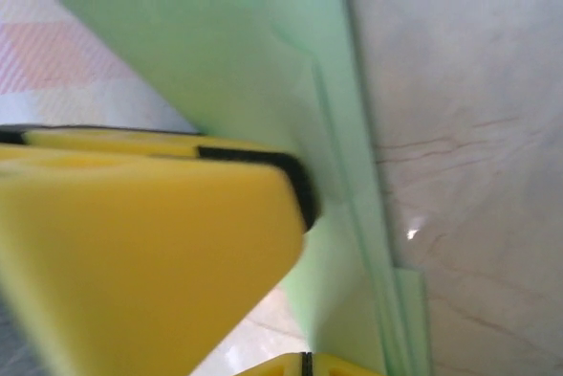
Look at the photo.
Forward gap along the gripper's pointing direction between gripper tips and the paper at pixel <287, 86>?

0.012m.

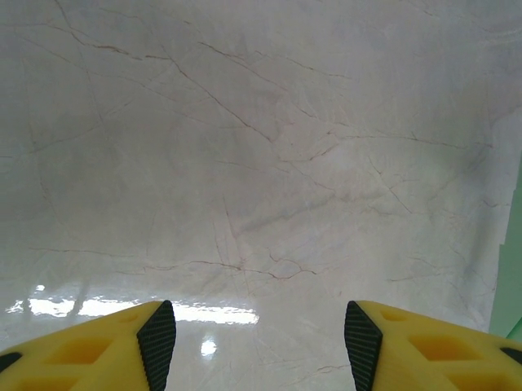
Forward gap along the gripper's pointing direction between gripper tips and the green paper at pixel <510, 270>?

0.177m.

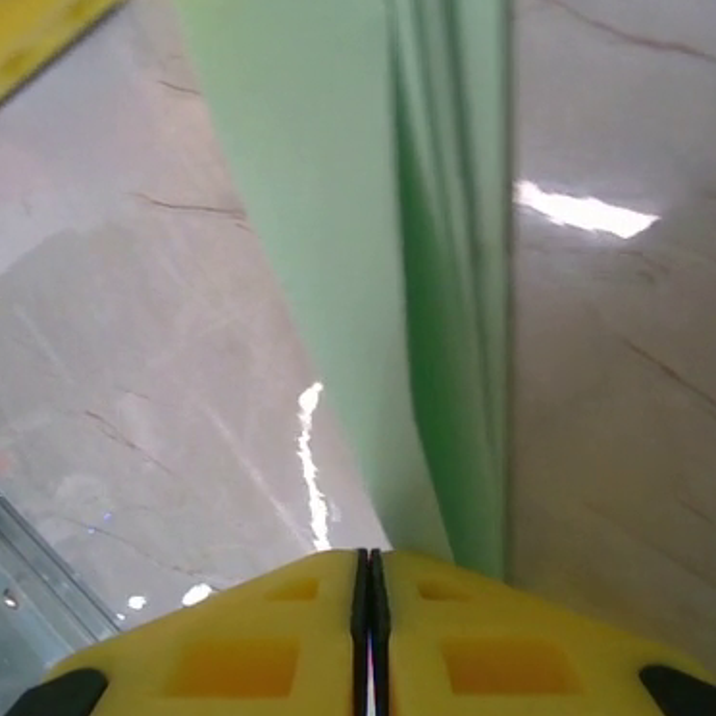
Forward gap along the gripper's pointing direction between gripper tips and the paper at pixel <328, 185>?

0.011m.

